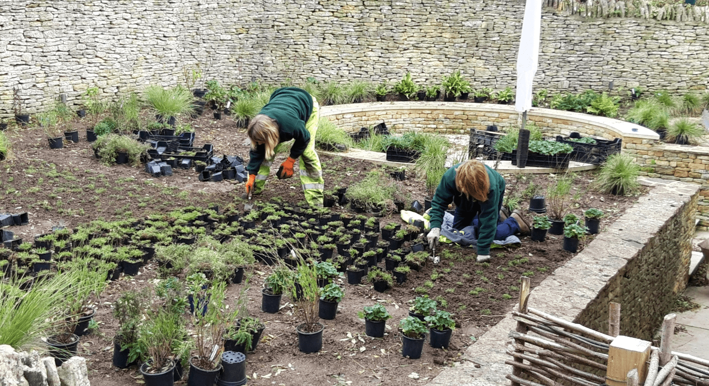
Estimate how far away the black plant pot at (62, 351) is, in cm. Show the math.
Endpoints: (60, 333), (60, 365)
True size ≈ 18.6 cm
Size in pixels = 365 - 333 = 32 px
Focal length ≈ 670 px
Depth = focal length · true size / size in pixels = 670 · 18.6 / 32 = 389.4 cm
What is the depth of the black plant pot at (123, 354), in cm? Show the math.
Endpoints: (115, 340), (116, 366)
True size ≈ 15.1 cm
Size in pixels = √((116 - 115)² + (366 - 340)²) = 26 px
Depth = focal length · true size / size in pixels = 670 · 15.1 / 26 = 389.1 cm
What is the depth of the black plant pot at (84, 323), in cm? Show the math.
Endpoints: (88, 308), (81, 335)
True size ≈ 17.7 cm
Size in pixels = √((88 - 81)² + (335 - 308)²) = 28 px
Depth = focal length · true size / size in pixels = 670 · 17.7 / 28 = 423.5 cm
